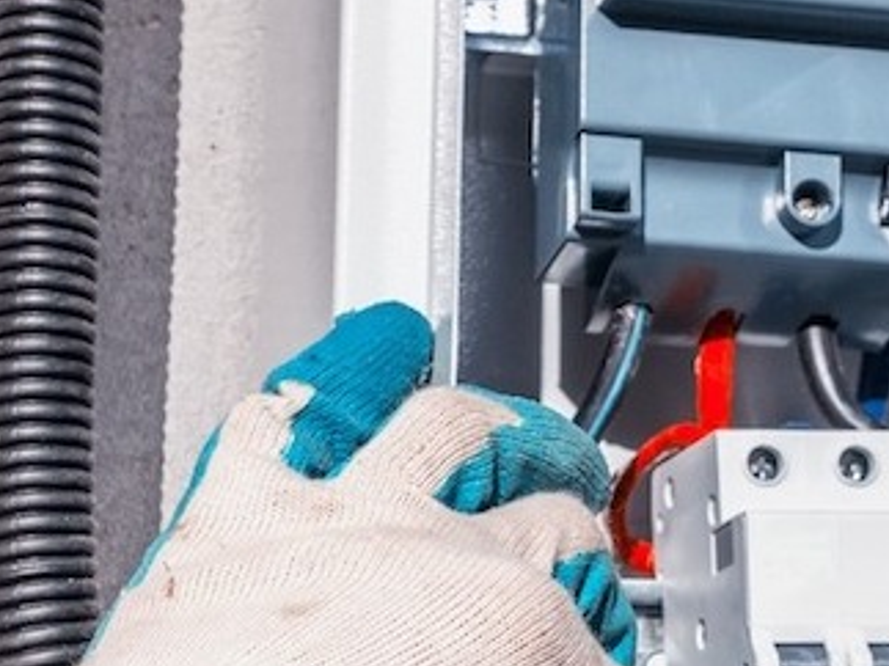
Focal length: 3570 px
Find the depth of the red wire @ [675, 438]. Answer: About 724 mm from the camera.
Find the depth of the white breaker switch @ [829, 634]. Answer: About 674 mm from the camera.
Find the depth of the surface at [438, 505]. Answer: About 640 mm from the camera.
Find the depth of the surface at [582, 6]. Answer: About 703 mm from the camera.
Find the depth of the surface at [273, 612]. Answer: About 603 mm from the camera.
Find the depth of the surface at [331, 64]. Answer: About 693 mm from the camera.
